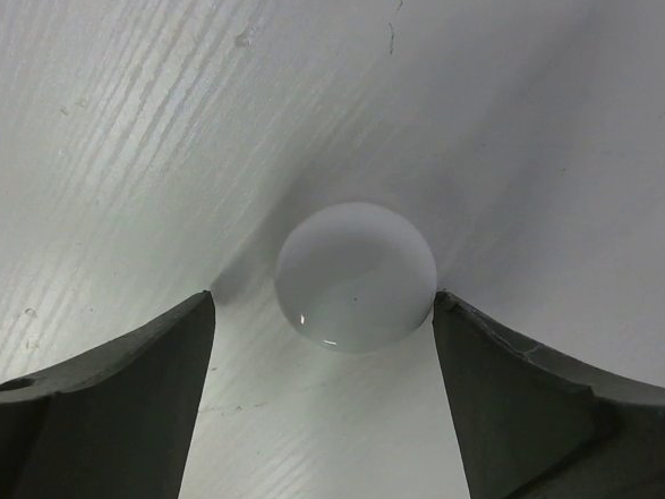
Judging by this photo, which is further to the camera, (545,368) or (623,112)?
(623,112)

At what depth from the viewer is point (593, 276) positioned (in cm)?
14.6

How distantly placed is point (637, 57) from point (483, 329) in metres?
0.085

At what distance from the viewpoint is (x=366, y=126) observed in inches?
5.07

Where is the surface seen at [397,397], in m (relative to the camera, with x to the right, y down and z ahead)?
(0.025, 0.057, 0.170)

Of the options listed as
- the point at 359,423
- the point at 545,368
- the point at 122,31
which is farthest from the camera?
the point at 359,423

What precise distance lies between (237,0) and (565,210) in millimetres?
113

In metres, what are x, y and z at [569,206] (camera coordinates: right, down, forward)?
(0.073, -0.013, 0.137)

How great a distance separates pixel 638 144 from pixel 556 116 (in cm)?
2.6

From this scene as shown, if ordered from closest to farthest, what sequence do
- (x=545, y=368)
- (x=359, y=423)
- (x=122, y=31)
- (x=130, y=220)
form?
1. (x=545, y=368)
2. (x=122, y=31)
3. (x=130, y=220)
4. (x=359, y=423)

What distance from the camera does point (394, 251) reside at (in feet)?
0.454

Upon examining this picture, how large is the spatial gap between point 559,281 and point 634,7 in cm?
8.0

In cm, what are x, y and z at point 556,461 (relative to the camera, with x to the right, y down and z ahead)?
(3.6, 3.4, 7.0)

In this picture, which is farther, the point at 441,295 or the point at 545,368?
the point at 441,295

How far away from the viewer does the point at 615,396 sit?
64 mm

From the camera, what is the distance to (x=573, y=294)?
5.86 inches

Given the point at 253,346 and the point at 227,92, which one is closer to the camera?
the point at 227,92

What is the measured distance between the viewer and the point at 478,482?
0.106 meters

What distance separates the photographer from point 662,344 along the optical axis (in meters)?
0.156

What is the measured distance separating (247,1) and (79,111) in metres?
0.060

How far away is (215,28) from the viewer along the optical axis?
0.119m

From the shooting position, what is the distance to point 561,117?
12.6 cm

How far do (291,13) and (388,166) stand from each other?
5.0 centimetres
